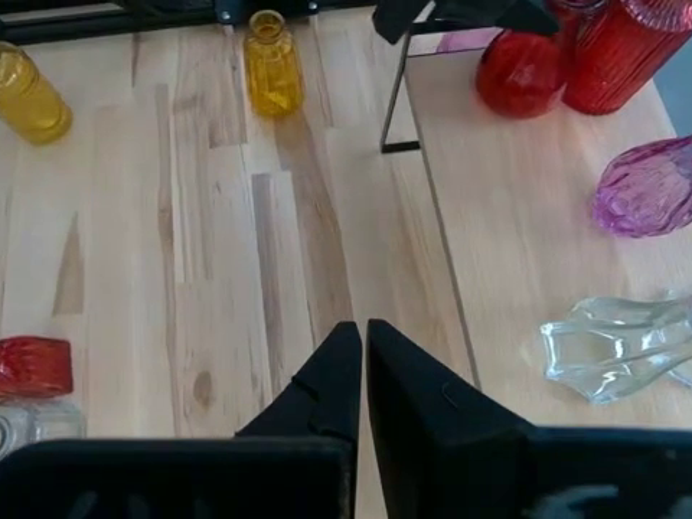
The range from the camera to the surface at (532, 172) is 36 cm.
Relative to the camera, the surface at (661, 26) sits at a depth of 30 cm.
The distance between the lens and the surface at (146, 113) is 53 cm.
